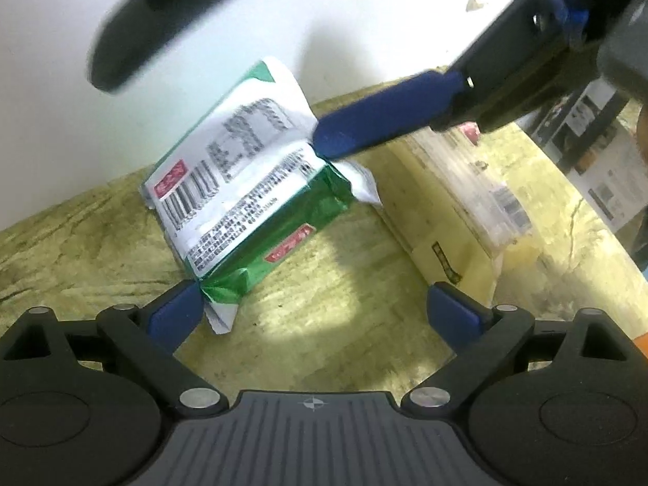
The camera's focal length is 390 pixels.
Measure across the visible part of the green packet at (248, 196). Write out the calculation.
Real span ≈ 6.9 cm
Edge pixels: (191, 129), (293, 249)
Apparent span = √((293 - 191)² + (249 - 129)²) = 157 px
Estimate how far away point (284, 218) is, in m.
0.146
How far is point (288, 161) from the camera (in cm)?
14.5
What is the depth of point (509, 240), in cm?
16.2
